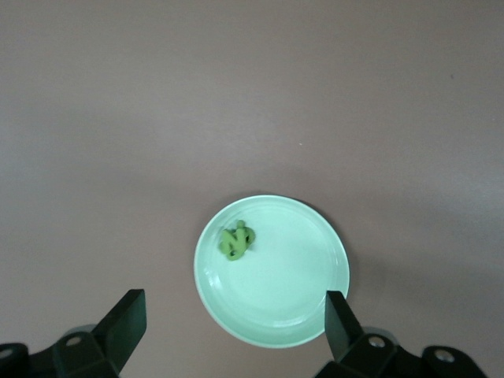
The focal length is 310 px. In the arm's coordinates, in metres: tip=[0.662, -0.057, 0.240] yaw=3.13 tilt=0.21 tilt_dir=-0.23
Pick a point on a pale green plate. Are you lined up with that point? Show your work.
Pale green plate: pixel (264, 297)
Spot straight below the gripper: (285, 231)
Offset right in the image ~ -0.030 m
Offset up in the image ~ -0.091 m
Image right, in the arm's axes = (cos(yaw), sin(yaw)) = (cos(3.13), sin(3.13)) = (-1.000, 0.012)
Image up, in the arm's axes = (-sin(yaw), cos(yaw)) = (-0.012, -1.000)
Move = offset right * image right + offset up * image up = -0.030 * (-1.000, 0.012) + (-0.091) * (-0.012, -1.000) = (0.031, 0.091) m
Goal = tip + move = (0.662, -0.057) + (0.031, 0.091) = (0.693, 0.034) m
Length of the move = sqrt(0.031**2 + 0.091**2) = 0.096 m
Lined up (within 0.02 m)? 0.096 >= 0.02, so no
